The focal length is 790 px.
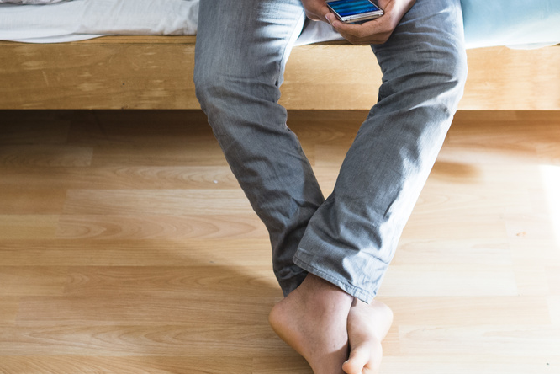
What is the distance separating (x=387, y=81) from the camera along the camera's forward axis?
1.30m

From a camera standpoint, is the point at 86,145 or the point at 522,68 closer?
the point at 522,68

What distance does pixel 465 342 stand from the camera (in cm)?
131

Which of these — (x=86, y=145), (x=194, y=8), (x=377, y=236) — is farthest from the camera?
(x=86, y=145)

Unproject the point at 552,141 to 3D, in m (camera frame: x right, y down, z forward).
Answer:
(0.58, -0.10, 1.66)

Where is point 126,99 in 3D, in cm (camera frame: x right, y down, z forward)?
(-30, -17, 153)

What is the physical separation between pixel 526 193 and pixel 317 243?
575 millimetres

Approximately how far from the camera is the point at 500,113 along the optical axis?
1741 mm

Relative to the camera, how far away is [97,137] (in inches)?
67.8

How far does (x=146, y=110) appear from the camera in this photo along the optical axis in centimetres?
180

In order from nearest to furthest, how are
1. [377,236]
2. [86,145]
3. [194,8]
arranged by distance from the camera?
[377,236] → [194,8] → [86,145]

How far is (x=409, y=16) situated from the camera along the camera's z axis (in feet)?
4.32

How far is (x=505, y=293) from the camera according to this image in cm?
138

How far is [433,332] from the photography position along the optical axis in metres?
1.33

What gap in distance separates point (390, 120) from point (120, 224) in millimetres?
590

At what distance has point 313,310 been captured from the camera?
3.86 ft

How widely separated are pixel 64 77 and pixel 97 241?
313 mm

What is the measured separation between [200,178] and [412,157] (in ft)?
1.82

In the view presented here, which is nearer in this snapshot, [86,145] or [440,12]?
[440,12]

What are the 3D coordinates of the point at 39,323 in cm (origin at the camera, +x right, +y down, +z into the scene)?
(-40, 23, 137)

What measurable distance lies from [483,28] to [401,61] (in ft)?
0.64

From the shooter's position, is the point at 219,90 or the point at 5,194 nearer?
the point at 219,90

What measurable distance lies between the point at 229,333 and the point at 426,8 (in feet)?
2.09
